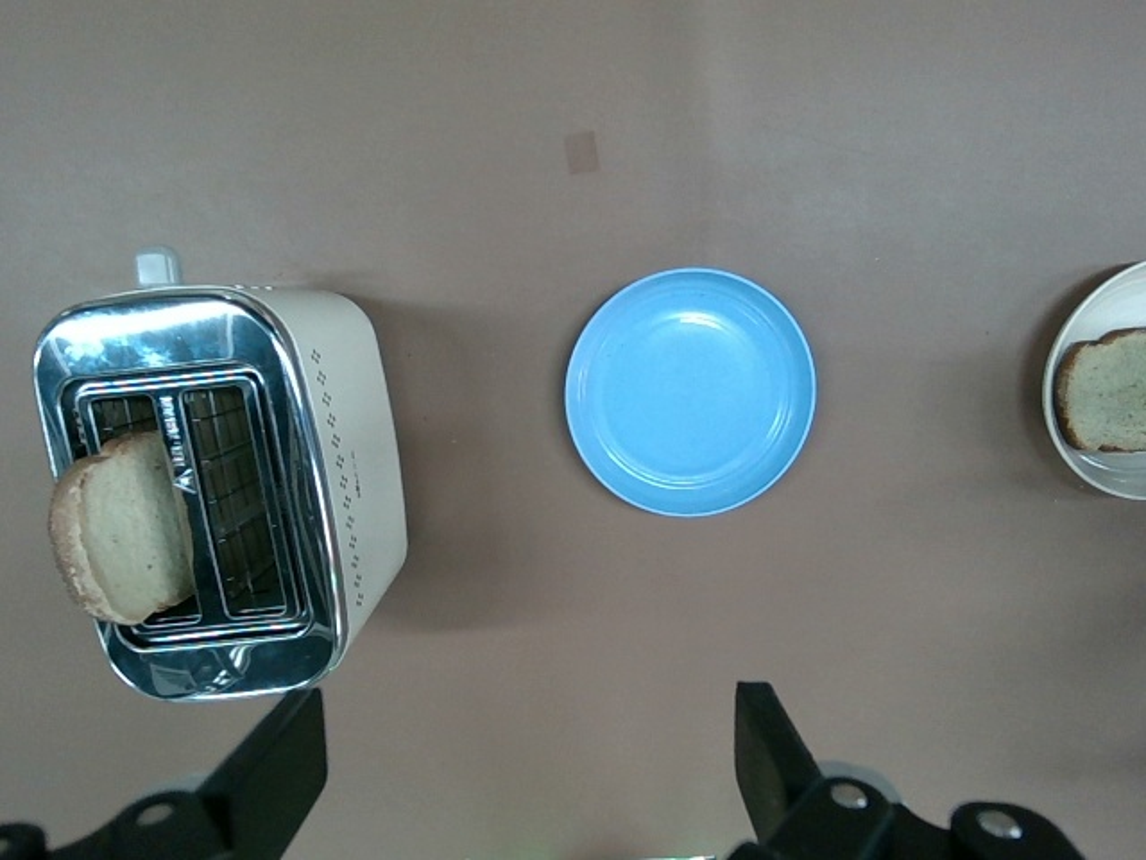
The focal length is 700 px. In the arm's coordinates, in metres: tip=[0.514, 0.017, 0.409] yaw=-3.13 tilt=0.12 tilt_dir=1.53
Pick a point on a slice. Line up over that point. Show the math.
Slice: pixel (117, 520)
Spot straight below the gripper: (568, 412)
Gap right in the picture ~ -0.243 m
Gap up in the picture ~ -0.023 m
Picture right, in the arm's axes = (cos(yaw), sin(yaw)) = (cos(-3.13), sin(-3.13)) = (-1.000, -0.012)
Picture up, in the arm's axes = (-sin(yaw), cos(yaw)) = (0.012, -1.000)
Move = gap right * picture right + gap up * picture up = -0.243 * (-1.000, -0.012) + (-0.023) * (0.012, -1.000) = (0.243, 0.026) m
New position = tip + move = (0.514, 0.017) + (0.243, 0.026) = (0.757, 0.043) m
Distance to move = sqrt(0.243**2 + 0.026**2) = 0.244 m
Lined up before the move (within 0.02 m)? 0.244 >= 0.02, so no
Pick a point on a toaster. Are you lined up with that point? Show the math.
Toaster: pixel (256, 380)
Spot straight below the gripper: (568, 412)
Gap right in the picture ~ -0.169 m
Gap up in the picture ~ 0.049 m
Picture right, in the arm's axes = (cos(yaw), sin(yaw)) = (cos(-3.13), sin(-3.13)) = (-1.000, -0.012)
Picture up, in the arm's axes = (-sin(yaw), cos(yaw)) = (0.012, -1.000)
Move = gap right * picture right + gap up * picture up = -0.169 * (-1.000, -0.012) + 0.049 * (0.012, -1.000) = (0.170, -0.047) m
New position = tip + move = (0.514, 0.017) + (0.170, -0.047) = (0.684, -0.030) m
Distance to move = sqrt(0.170**2 + (-0.047)**2) = 0.176 m
Lined up (within 0.02 m)? 0.176 >= 0.02, so no
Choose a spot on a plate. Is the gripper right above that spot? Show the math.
Plate: pixel (690, 380)
Spot straight below the gripper: (568, 412)
Gap right in the picture ~ 0.098 m
Gap up in the picture ~ 0.021 m
Picture right, in the arm's axes = (cos(yaw), sin(yaw)) = (cos(-3.13), sin(-3.13)) = (-1.000, -0.012)
Picture up, in the arm's axes = (-sin(yaw), cos(yaw)) = (0.012, -1.000)
Move = gap right * picture right + gap up * picture up = 0.098 * (-1.000, -0.012) + 0.021 * (0.012, -1.000) = (-0.098, -0.022) m
New position = tip + move = (0.514, 0.017) + (-0.098, -0.022) = (0.416, -0.005) m
Distance to move = sqrt((-0.098)**2 + (-0.022)**2) = 0.100 m
Lined up (within 0.02 m)? 0.100 >= 0.02, so no
